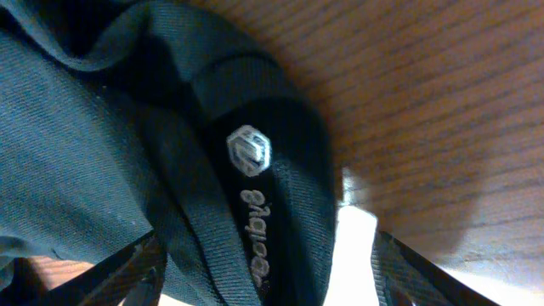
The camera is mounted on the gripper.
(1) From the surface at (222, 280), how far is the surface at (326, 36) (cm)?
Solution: 8.0 cm.
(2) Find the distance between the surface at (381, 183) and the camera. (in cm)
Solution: 9.1 cm.
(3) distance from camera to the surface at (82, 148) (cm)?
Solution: 8.4 cm.
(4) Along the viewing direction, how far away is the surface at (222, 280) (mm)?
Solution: 83 mm.
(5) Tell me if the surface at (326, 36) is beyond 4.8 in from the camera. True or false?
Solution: False.
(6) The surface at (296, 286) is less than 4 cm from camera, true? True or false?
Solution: False.
